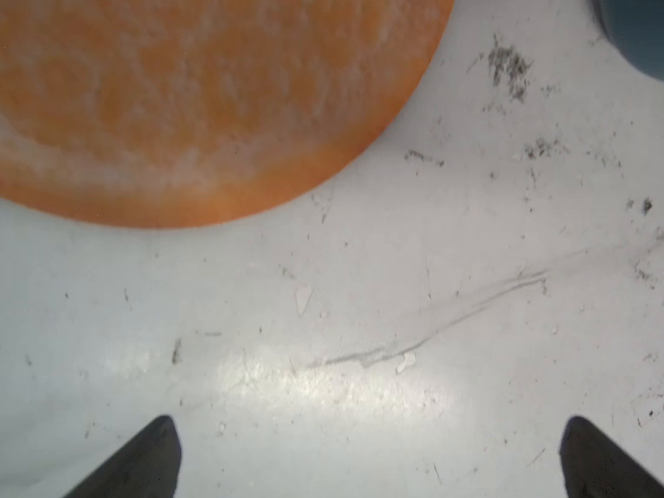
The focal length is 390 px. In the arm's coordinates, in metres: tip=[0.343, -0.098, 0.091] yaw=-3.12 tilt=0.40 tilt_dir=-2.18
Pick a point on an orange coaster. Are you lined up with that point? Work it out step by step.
Orange coaster: pixel (128, 40)
Where the gripper would land: (337, 320)
Offset right in the picture ≈ -0.065 m
Offset up in the picture ≈ 0.097 m
Picture right, in the arm's axes = (cos(yaw), sin(yaw)) = (cos(-3.12), sin(-3.12)) = (-1.000, -0.022)
Picture up, in the arm's axes = (-sin(yaw), cos(yaw)) = (0.022, -1.000)
Move = offset right · picture right + offset up · picture up = -0.065 · (-1.000, -0.022) + 0.097 · (0.022, -1.000) = (0.067, -0.096) m
Target = tip + move = (0.343, -0.098) + (0.067, -0.096) = (0.410, -0.194) m
Distance to move = √(0.067² + (-0.096)²) = 0.117 m
Lined up (within 0.02 m)? 0.117 ≥ 0.02, so no
